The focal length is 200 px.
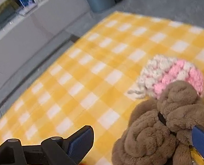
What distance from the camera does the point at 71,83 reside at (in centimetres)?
40.3

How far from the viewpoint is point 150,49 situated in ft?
1.19

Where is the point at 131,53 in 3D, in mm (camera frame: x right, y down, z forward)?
(57, -57, 380)

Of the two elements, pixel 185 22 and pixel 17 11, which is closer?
pixel 185 22

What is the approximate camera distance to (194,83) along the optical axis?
25.0 centimetres

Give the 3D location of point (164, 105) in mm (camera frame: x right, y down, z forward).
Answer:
(67, 25, 205)

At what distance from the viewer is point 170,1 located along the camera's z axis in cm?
124.7

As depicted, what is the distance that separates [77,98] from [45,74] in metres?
0.15

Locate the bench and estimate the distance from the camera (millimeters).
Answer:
(102, 53), 425 millimeters

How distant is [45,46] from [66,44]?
0.838ft

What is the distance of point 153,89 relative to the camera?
26.0cm

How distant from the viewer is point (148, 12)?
4.131 feet

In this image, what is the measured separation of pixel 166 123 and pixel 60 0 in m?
1.54

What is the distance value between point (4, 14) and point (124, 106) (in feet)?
5.41

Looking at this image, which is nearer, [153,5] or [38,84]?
[38,84]

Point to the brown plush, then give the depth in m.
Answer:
(163, 130), 0.195 m

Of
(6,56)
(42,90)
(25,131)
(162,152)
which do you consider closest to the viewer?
(162,152)

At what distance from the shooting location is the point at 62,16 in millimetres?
1571

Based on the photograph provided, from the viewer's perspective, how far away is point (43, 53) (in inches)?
59.19
